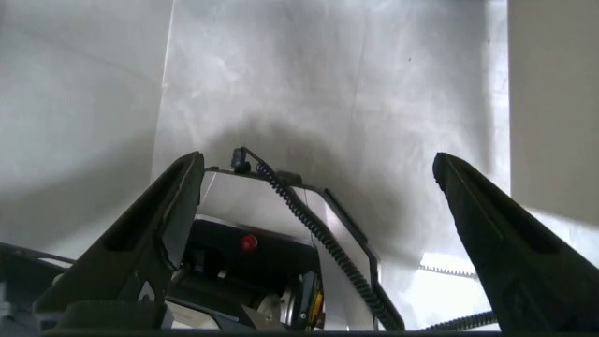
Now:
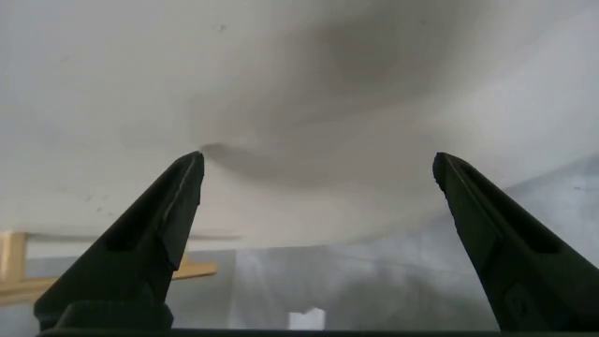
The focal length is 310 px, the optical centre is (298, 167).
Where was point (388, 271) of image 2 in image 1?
[313, 105]
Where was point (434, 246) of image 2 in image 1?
[355, 82]
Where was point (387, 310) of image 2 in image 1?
[307, 139]
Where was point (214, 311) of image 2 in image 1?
[128, 148]
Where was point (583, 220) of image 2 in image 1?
[469, 59]
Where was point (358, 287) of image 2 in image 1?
[283, 122]
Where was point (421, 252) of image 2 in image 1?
[344, 88]
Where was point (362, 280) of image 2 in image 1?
[287, 115]
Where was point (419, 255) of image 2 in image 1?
[342, 90]
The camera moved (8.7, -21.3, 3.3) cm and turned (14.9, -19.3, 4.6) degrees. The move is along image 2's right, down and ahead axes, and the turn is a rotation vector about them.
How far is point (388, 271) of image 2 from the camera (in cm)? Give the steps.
In image 1: (313, 105)
Lens distortion: small
With the camera's turn undone = (313, 105) rotated by (-14.9, 19.3, -4.6) degrees = (421, 180)
Shift in y = 180 - 271 = -91 px
Pixels from centre = 180 - 167 = 13 px
Depth = (focal length * move down - pixels from centre * move ahead) / shift = (310 * (-21.3) - 13 * 3.3) / (-91) = (-6603 - 42.9) / (-91) = -6645.9 / (-91) = 73.0 cm
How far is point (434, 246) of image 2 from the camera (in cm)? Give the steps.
In image 1: (355, 82)
Lens distortion: small
With the camera's turn undone = (355, 82) rotated by (-14.9, 19.3, -4.6) degrees = (466, 151)
Shift in y = 151 - 246 = -95 px
Pixels from centre = 151 - 167 = -16 px
Depth = (focal length * move down - pixels from centre * move ahead) / shift = (310 * (-21.3) - (-16) * 3.3) / (-95) = (-6603 - (-52.8)) / (-95) = -6550.2 / (-95) = 68.9 cm
